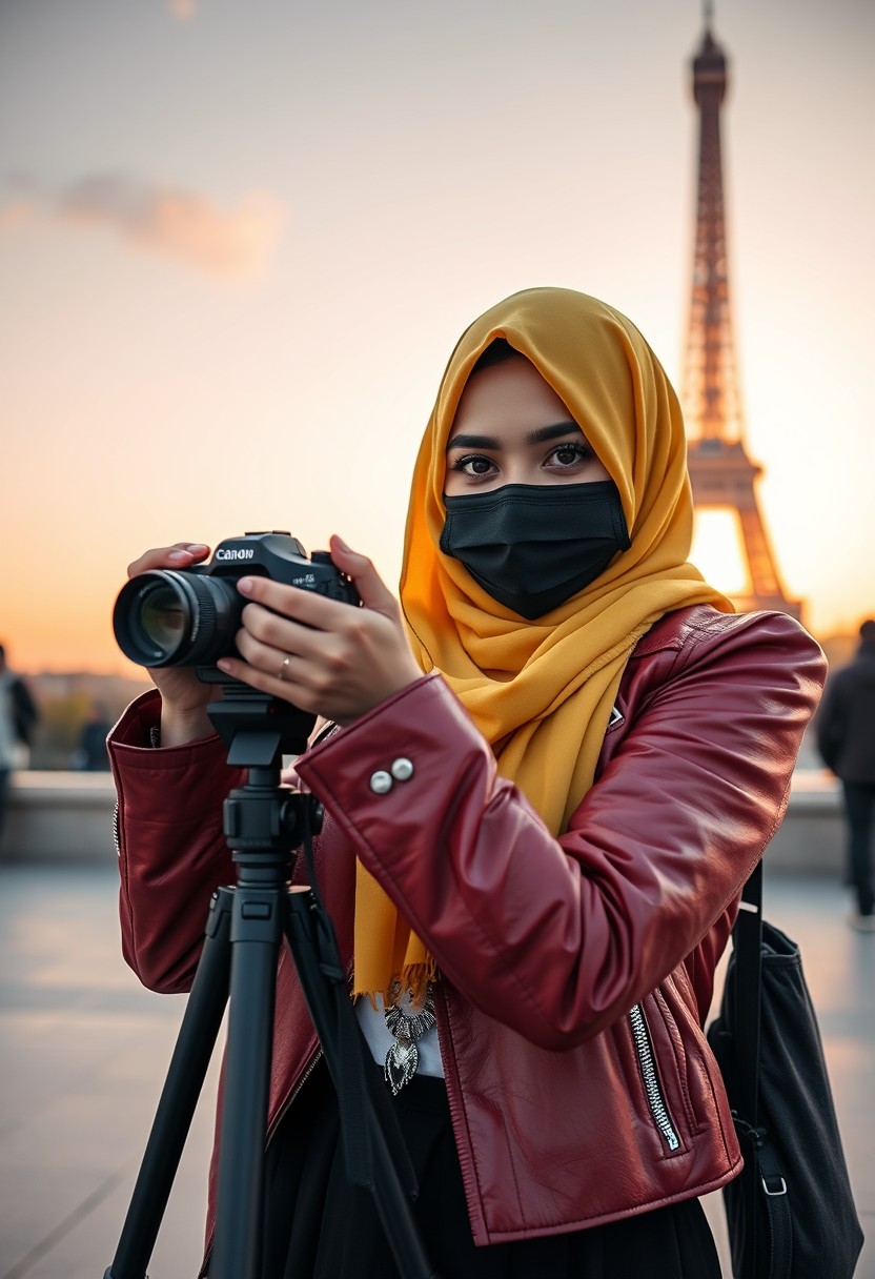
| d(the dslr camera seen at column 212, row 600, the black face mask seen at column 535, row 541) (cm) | 34.7 |
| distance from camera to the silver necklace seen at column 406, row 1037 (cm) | 126.3 |
